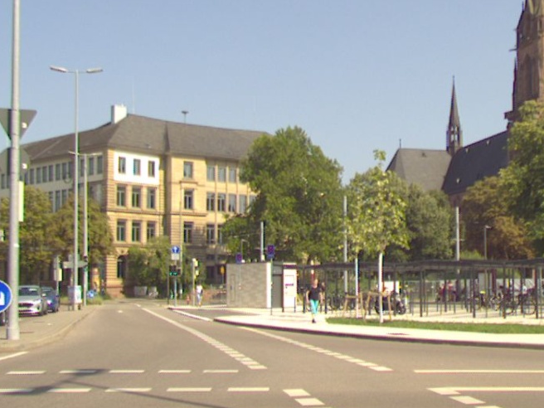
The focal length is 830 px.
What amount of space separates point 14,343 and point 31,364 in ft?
10.2

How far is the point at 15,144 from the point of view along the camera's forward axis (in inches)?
665

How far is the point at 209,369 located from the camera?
12.1 m

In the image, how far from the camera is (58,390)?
10.1m

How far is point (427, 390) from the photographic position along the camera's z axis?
10033 millimetres

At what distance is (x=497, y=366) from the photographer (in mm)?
12816

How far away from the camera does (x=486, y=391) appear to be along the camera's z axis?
9.68 m

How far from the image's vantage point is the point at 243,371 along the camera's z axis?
12.0 m

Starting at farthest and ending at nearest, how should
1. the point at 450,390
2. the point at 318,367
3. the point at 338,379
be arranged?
the point at 318,367 → the point at 338,379 → the point at 450,390

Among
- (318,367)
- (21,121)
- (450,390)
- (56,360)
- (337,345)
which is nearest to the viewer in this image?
(450,390)

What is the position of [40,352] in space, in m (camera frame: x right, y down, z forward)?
(-4.25, 2.68, 15.42)

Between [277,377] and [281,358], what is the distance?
309 centimetres

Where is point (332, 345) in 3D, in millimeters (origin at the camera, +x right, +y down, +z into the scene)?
(1382, 3069, 18254)

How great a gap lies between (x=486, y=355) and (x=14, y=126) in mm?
10243

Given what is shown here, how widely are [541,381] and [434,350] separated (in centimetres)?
615

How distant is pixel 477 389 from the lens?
981cm

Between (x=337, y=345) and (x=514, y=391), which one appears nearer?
(x=514, y=391)

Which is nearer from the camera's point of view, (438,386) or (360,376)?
(438,386)

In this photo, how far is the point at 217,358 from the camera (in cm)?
1434

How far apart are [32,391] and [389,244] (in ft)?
65.4

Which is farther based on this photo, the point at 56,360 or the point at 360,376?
the point at 56,360

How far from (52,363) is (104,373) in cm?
183

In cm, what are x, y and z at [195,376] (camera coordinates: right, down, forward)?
(-105, 231, 1140)
